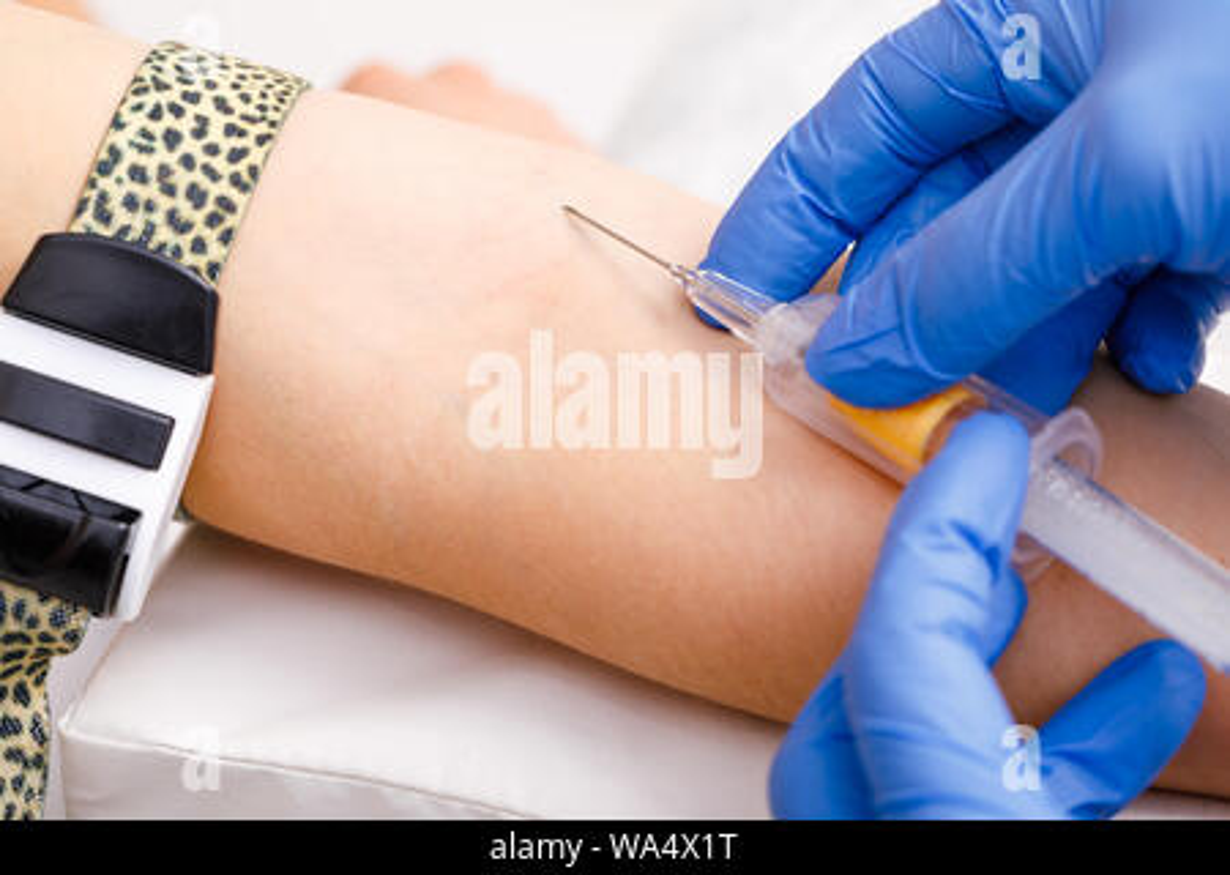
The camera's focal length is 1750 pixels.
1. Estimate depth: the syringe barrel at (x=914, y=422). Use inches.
The camera is 14 in from the syringe barrel at (x=914, y=422).
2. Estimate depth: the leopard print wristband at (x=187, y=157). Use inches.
The camera is 15 in from the leopard print wristband at (x=187, y=157).
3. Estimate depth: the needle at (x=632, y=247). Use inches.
The camera is 15 in from the needle at (x=632, y=247).
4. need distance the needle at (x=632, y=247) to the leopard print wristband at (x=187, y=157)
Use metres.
approx 0.10 m
